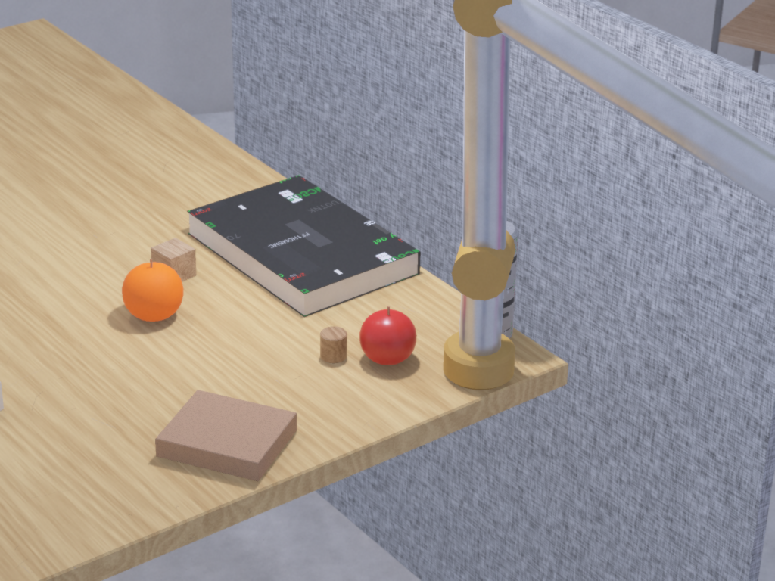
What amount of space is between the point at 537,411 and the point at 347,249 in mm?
629

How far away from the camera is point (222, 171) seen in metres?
2.39

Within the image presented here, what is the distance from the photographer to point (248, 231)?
2.19 meters

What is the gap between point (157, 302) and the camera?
2.03 metres

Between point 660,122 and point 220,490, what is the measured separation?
0.55 meters

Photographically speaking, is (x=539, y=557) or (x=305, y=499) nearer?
(x=539, y=557)

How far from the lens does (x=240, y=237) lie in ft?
7.14

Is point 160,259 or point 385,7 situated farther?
point 385,7

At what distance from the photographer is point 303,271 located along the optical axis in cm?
210.9

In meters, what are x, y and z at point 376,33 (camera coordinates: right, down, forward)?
(-0.016, -0.376, 2.733)

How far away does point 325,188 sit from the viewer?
2.98 m

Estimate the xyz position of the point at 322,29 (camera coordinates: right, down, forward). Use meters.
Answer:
(-0.100, -0.399, 2.848)

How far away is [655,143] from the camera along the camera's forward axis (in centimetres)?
231.0

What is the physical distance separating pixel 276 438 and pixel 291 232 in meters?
0.41

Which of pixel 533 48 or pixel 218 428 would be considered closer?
pixel 533 48

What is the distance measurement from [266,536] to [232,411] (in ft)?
4.42

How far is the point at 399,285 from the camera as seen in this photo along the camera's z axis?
2.15 metres
